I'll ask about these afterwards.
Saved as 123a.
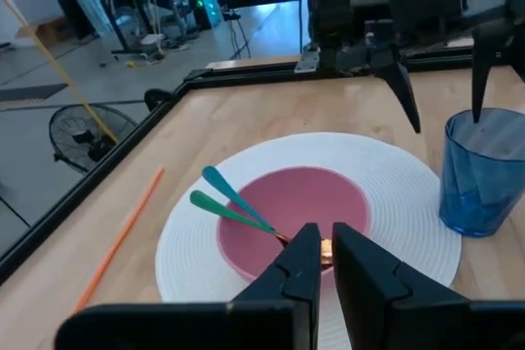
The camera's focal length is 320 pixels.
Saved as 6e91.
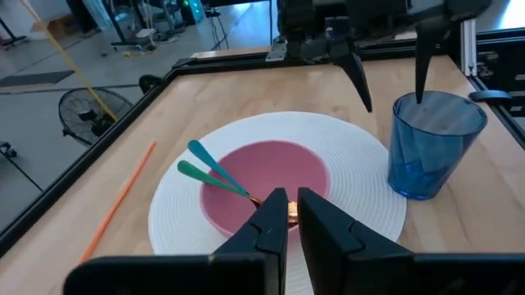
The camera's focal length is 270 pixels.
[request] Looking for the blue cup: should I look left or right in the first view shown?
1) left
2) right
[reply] 2
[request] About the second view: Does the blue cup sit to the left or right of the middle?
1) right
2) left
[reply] 1
